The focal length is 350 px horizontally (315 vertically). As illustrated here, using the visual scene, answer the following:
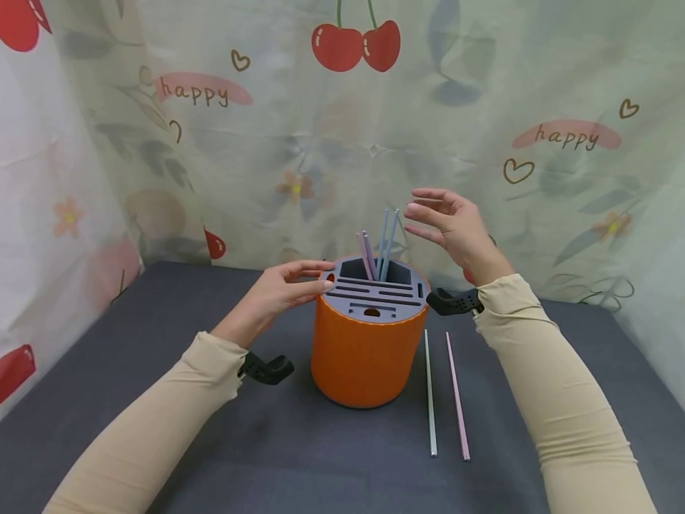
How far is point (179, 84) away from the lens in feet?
1.832

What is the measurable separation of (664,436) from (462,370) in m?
0.318

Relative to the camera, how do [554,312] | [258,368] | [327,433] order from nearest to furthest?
1. [258,368]
2. [327,433]
3. [554,312]

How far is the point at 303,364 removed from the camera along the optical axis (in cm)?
59.3

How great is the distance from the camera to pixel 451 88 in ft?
1.782

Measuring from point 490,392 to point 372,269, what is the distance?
0.315m

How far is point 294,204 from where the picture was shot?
698 millimetres

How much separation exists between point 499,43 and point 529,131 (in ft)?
0.492

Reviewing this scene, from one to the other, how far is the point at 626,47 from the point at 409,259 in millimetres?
506

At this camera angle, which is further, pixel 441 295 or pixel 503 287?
pixel 441 295

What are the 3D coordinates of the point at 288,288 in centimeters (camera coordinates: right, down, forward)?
(-6.4, 4.2, 42.8)

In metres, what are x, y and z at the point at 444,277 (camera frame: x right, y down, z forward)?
(0.216, 0.049, 0.735)

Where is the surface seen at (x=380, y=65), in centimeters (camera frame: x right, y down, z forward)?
(5.8, -31.6, 52.5)

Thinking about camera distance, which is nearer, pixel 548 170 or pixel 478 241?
pixel 478 241

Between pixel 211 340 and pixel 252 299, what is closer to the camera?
pixel 211 340

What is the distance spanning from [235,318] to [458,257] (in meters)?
0.272

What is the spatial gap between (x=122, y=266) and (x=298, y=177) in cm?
37.9

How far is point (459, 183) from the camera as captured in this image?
0.622 m

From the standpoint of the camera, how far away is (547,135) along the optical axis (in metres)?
0.556

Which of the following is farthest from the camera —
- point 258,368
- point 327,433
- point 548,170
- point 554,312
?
point 554,312

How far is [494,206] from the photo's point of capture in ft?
2.082

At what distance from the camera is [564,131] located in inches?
21.56

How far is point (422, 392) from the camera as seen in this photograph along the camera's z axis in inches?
21.83
